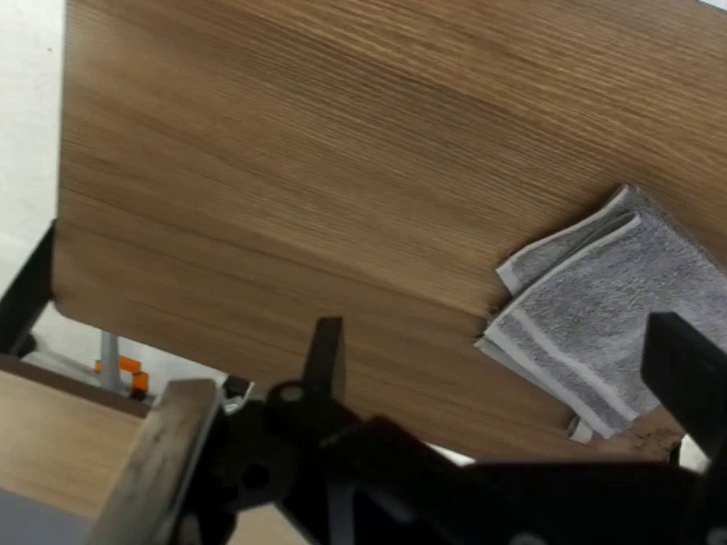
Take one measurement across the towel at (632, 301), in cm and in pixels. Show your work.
Real size ≈ 18.6 cm
Opposite edges: (542, 388), (695, 241)
Size in pixels = √((695 - 542)² + (388 - 241)²) = 212 px
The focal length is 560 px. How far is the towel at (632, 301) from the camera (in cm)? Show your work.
Distance = focal length × real size / size in pixels = 560 × 18.6 / 212 = 49.1 cm
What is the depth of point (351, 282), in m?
0.502
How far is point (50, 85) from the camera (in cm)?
106.4
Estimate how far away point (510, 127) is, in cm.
41.7
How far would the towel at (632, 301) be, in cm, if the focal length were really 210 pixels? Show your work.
Distance = focal length × real size / size in pixels = 210 × 18.6 / 212 = 18.4 cm
